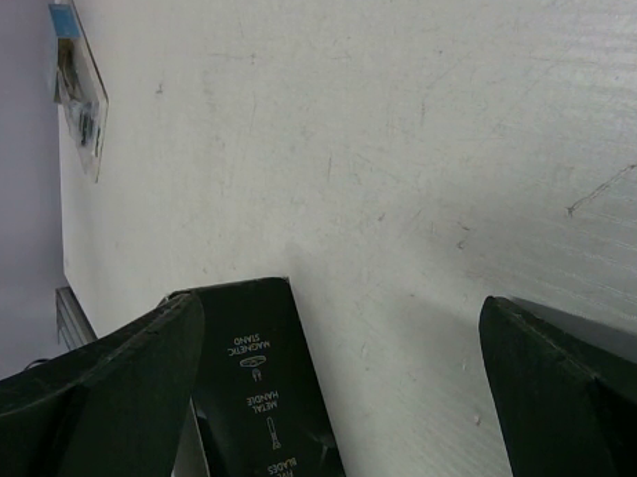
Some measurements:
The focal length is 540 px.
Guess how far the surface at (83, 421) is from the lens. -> Around 8.5 cm.
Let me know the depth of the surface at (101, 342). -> Around 10.8 cm.
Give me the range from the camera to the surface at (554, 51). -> Around 12.6 cm.
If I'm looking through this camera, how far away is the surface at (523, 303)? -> Around 14.0 cm.
